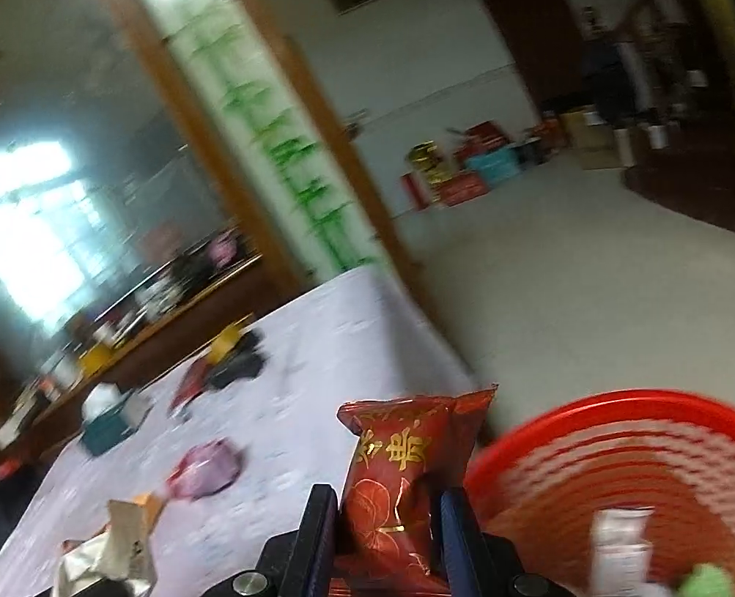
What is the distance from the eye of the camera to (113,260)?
45.82 inches

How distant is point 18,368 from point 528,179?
12.425 ft

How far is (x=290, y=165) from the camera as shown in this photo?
1.111 metres

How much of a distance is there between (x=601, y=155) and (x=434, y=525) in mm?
3563

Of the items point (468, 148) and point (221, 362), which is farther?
point (468, 148)

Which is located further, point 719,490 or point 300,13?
point 300,13

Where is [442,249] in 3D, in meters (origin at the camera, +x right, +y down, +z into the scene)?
(0.526, -0.353, 3.141)

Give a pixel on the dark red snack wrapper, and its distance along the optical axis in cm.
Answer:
[400,490], 10.7 cm

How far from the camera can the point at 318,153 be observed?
110.4cm

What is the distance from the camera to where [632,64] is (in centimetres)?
218.6

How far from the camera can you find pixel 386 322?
586mm

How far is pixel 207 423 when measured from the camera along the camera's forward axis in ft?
1.914

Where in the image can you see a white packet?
[618, 535]

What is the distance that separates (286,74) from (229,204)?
326 millimetres

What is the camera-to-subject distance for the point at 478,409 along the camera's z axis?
13.0cm

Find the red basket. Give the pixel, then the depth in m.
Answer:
(651, 459), 0.221 m

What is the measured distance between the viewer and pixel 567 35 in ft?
12.366

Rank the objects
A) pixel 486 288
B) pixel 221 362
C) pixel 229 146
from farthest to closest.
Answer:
pixel 486 288, pixel 229 146, pixel 221 362

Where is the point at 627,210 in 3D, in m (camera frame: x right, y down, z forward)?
(1.493, -0.576, 2.290)

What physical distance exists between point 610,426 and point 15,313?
168.9 centimetres
